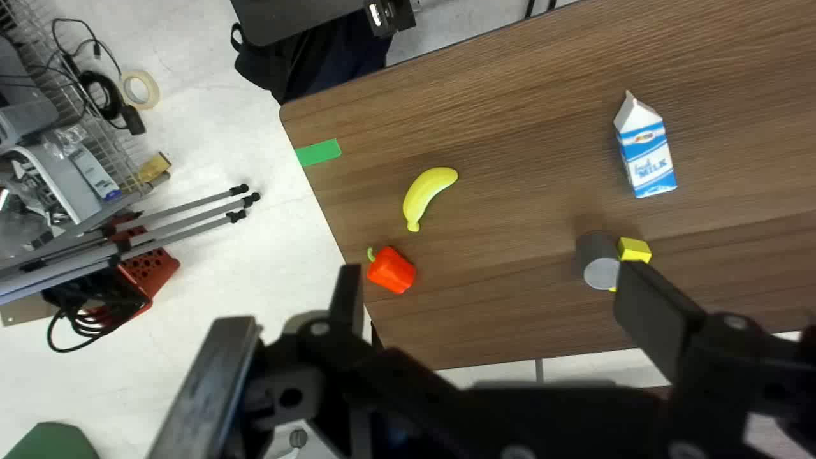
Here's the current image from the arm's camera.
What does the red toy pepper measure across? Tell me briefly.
The red toy pepper: about 6.5 centimeters.
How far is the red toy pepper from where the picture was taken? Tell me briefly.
It's roughly 61.0 centimeters from the lens.
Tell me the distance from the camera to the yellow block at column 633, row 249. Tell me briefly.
Close to 54.1 centimeters.
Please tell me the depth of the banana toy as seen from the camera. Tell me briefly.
The depth is 56.2 centimeters.
